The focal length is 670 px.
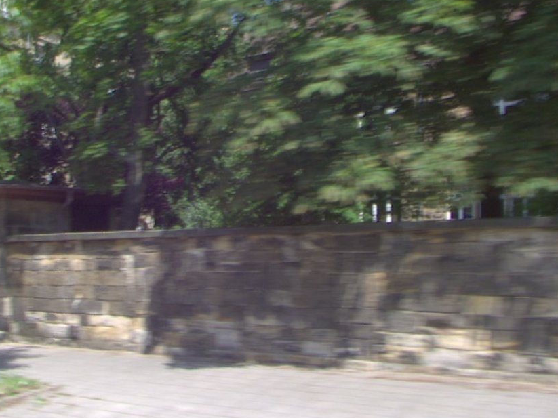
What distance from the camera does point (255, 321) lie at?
8742mm

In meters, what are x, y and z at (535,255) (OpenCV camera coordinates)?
(2.69, 0.50, 7.51)

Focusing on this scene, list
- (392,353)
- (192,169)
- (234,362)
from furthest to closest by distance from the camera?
1. (192,169)
2. (234,362)
3. (392,353)

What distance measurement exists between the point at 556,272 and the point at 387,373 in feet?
6.97

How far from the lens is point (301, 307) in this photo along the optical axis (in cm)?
850

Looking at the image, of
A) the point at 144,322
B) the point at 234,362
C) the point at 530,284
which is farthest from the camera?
the point at 144,322

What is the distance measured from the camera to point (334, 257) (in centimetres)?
834

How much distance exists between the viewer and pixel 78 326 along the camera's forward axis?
9968 mm

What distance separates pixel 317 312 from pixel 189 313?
189cm

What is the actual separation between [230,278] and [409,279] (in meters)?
2.39

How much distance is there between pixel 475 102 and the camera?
8452mm

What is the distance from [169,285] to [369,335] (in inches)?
116

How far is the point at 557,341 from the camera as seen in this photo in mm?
7367

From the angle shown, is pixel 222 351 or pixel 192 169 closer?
pixel 222 351

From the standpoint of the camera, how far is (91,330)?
32.4ft

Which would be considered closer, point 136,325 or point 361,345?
point 361,345

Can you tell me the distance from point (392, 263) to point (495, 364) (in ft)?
5.08

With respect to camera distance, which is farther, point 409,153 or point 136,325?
point 136,325

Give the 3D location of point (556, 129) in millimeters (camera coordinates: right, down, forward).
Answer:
(2821, -766, 7436)

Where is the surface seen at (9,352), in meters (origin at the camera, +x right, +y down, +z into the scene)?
(-4.11, 2.10, 9.59)

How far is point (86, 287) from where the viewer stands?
998cm

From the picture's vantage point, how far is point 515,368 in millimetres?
7504

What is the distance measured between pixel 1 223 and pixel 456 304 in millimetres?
7252
